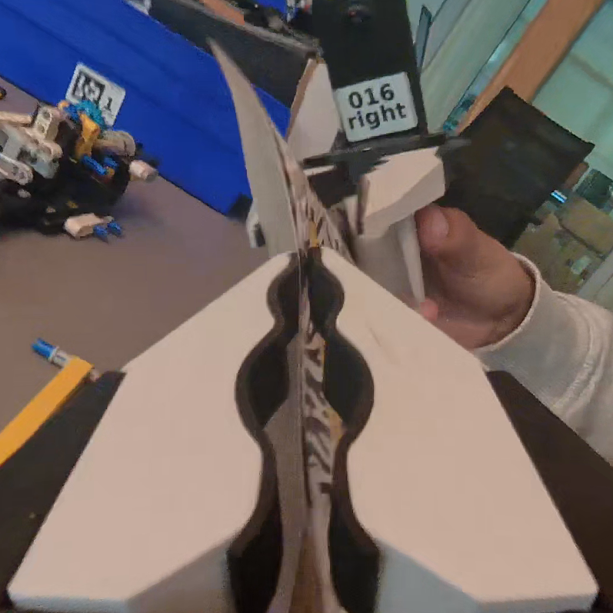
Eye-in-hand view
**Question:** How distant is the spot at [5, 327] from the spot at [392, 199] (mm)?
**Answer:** ~164 millimeters

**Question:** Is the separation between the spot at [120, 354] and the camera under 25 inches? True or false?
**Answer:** true

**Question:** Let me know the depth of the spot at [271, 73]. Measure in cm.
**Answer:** ~50.9 centimeters

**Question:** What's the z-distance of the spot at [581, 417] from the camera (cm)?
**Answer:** ~34.4 centimeters

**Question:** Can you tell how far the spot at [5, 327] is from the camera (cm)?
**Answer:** ~25.4 centimeters

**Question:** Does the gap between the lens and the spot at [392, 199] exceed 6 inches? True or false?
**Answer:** true

